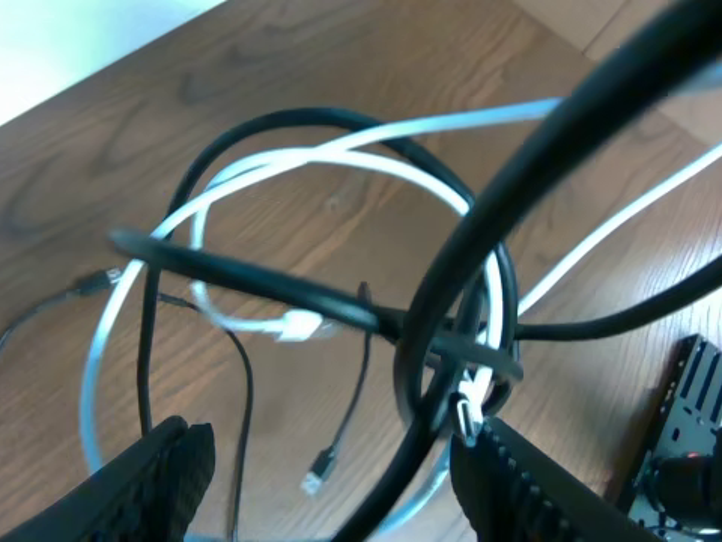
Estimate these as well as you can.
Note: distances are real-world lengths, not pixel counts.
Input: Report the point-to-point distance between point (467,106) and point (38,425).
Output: 630 mm
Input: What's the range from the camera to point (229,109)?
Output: 581 mm
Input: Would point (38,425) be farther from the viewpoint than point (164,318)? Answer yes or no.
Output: No
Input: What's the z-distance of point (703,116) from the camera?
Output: 778 mm
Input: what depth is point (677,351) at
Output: 614 mm
